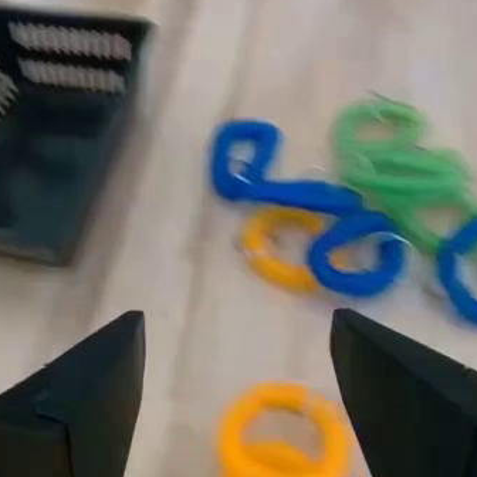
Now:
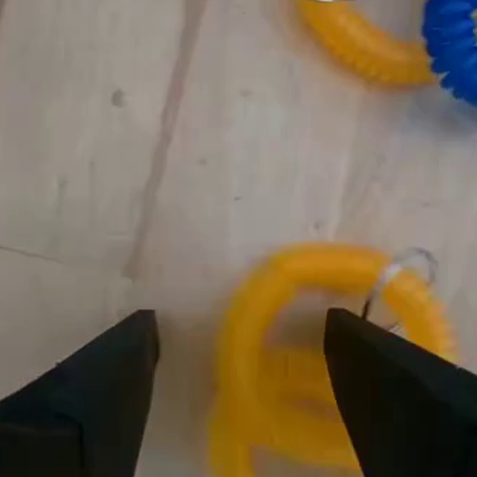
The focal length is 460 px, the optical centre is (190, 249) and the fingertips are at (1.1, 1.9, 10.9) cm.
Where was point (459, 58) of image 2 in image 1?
[329, 274]
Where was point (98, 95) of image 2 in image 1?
[155, 314]
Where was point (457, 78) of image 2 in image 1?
[332, 283]
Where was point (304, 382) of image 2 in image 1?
[272, 456]
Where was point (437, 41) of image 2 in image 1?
[319, 268]
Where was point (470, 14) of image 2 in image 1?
[325, 253]
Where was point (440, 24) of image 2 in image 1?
[317, 261]
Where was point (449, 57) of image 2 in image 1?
[324, 274]
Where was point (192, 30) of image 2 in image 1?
[199, 277]
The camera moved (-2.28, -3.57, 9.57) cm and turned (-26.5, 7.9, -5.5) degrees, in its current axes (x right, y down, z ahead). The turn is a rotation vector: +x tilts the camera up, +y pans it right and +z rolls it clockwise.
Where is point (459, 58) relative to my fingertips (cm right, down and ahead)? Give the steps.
Same point in image 1: (329, 274)
Lens distortion: small
Corrected for the turn = (329, 274) rotated by (26.5, -7.9, 5.5) degrees = (277, 64)
Parallax in x = 277 - 459 = -182 px
Pixels from centre = 277 - 190 = 87 px
Depth = (focal length * move right - pixels from centre * move ahead) / parallax = (460 * (-2.28) - 87 * 9.57) / (-182) = (-1048.8 - 832.59) / (-182) = -1881.39 / (-182) = 10.3 cm
Right of the camera = (x - centre x) * depth / focal length = (459 - 190) * 10.3 / 460 = 6.0 cm
Down from the camera = (y - centre y) * depth / focal length = (58 - 249) * 10.3 / 460 = -4.3 cm
From the fingertips = (right, down, depth) - fingertips = (6.0, -4.3, 10.3) - (1.1, 1.9, 10.9) = (4.9, -6.2, -0.6) cm
Would the fingertips close on that exact spot? no
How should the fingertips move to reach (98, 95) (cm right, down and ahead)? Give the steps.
Same point in image 1: (155, 314)
Lens distortion: small
Corrected for the turn = (155, 314) rotated by (26.5, -7.9, 5.5) degrees = (90, 87)
Parallax in x = 90 - 98 = -8 px, too small to triangulate
Depth by eye ≈ 10.5 cm
Right of the camera = (x - centre x) * depth / focal length = (98 - 190) * 10.5 / 460 = -2.1 cm
Down from the camera = (y - centre y) * depth / focal length = (95 - 249) * 10.5 / 460 = -3.5 cm
From the fingertips = (right, down, depth) - fingertips = (-2.1, -3.5, 10.5) - (1.1, 1.9, 10.9) = (-3.2, -5.4, -0.4) cm
Would the fingertips close on that exact spot? no
